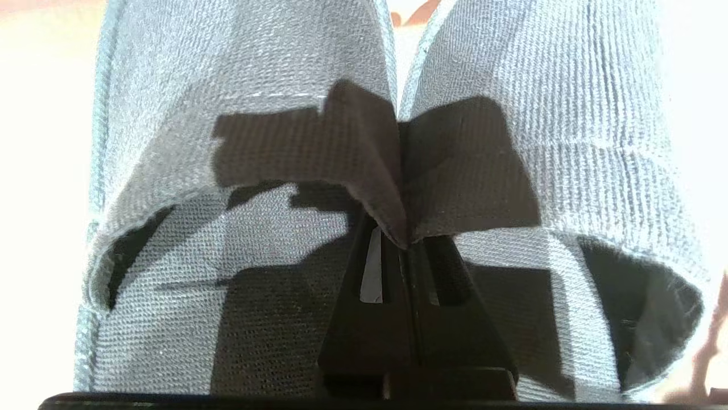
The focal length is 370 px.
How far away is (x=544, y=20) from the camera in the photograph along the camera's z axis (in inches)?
5.22

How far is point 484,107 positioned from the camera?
0.415 ft

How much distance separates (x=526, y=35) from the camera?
0.430 feet

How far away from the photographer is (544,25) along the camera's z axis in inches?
5.15

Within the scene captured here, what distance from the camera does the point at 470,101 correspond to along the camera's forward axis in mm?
132

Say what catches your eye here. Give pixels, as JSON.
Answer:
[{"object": "slippers", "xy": [364, 143]}]

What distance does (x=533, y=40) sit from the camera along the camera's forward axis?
0.13 meters
